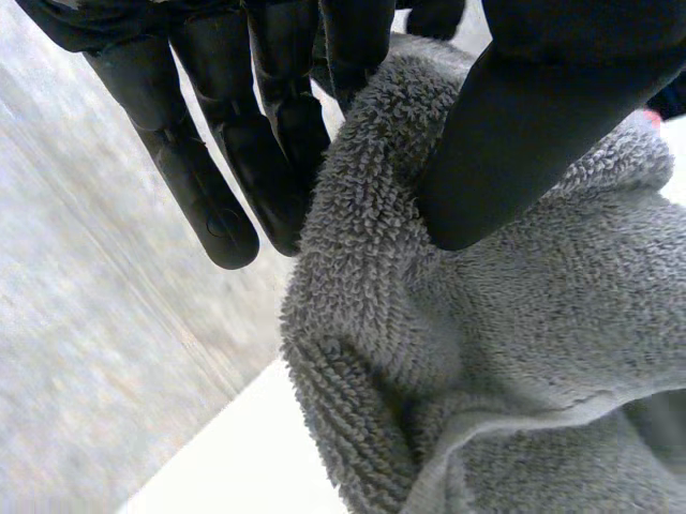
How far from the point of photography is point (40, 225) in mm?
560

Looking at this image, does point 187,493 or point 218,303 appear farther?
point 218,303

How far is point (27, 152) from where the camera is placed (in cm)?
55.9

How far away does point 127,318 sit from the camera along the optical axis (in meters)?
0.605

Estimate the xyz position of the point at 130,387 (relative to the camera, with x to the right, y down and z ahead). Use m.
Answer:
(-0.307, 0.182, 0.600)

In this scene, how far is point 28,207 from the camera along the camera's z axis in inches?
21.82

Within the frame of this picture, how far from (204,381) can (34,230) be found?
0.316 meters

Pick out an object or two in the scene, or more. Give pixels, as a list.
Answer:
- towel (515, 353)

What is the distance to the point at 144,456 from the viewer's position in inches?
23.67

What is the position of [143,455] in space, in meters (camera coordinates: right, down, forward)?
(-0.289, 0.281, 0.600)

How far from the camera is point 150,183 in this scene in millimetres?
639

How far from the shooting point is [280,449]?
18.53 inches

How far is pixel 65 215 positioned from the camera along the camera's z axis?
22.69 inches

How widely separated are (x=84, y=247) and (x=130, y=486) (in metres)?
0.343

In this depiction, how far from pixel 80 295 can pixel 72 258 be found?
0.052m

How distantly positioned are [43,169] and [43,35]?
0.191 meters

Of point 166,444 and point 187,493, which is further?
point 166,444

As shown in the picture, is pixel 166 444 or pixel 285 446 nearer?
pixel 285 446
